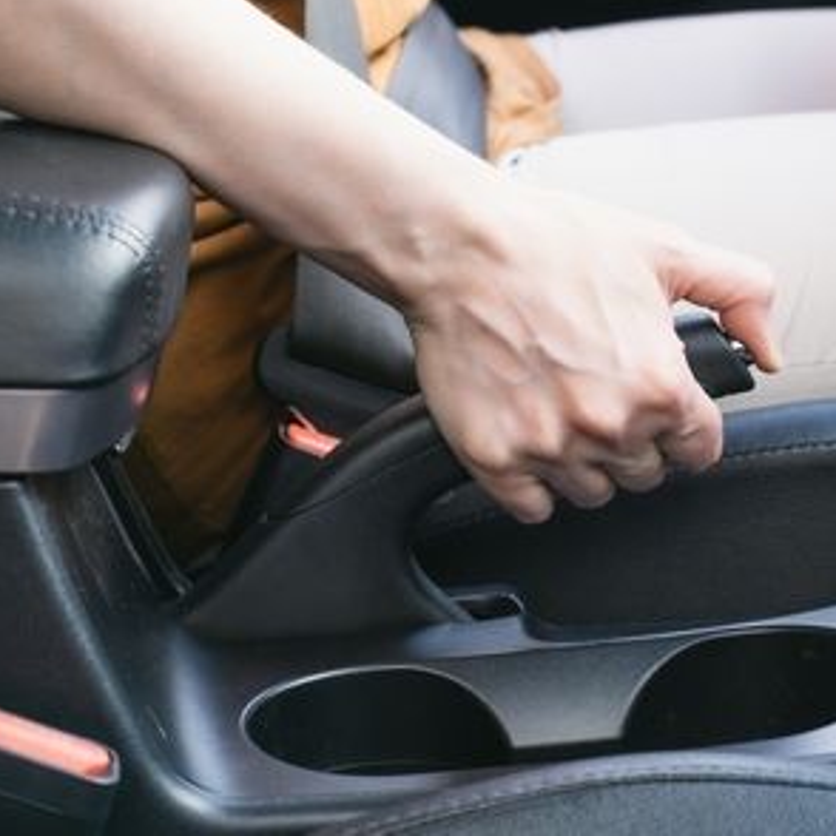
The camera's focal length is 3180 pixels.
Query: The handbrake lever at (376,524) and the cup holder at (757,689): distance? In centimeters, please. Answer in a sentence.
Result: A straight line from the handbrake lever at (376,524) to the cup holder at (757,689) would be 14.2cm long.
